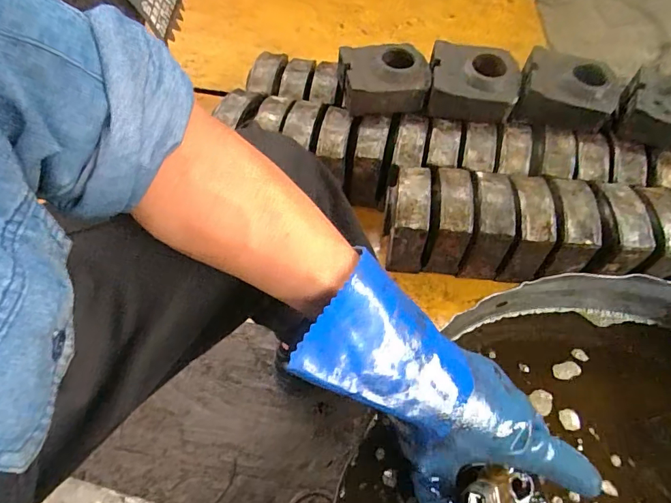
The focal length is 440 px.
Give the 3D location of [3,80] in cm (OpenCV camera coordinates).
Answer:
(-15.0, -7.7, 19.8)

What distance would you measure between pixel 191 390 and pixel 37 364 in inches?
24.62

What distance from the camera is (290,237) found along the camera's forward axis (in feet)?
0.982

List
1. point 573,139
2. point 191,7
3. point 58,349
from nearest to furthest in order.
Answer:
1. point 58,349
2. point 573,139
3. point 191,7

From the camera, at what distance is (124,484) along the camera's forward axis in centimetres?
70.8

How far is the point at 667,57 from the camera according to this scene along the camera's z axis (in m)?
1.487

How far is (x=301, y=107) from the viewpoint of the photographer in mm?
1012

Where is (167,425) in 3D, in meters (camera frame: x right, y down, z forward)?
(-0.294, 0.305, 0.767)

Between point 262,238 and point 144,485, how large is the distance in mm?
621

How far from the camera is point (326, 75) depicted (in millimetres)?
1072

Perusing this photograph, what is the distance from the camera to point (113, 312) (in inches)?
14.13

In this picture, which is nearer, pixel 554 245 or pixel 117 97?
pixel 117 97

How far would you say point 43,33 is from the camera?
224mm

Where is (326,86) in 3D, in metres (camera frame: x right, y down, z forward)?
(-0.022, -0.396, 1.051)

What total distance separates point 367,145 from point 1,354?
0.811 meters

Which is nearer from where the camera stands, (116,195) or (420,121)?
(116,195)

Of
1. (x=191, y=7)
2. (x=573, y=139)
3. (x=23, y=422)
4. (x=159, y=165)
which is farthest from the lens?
(x=191, y=7)

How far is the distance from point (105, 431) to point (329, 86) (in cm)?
88.2

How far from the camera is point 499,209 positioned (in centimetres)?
81.4

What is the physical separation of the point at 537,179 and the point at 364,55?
1.512 feet

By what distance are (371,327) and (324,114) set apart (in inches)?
31.19

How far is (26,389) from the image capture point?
0.213m
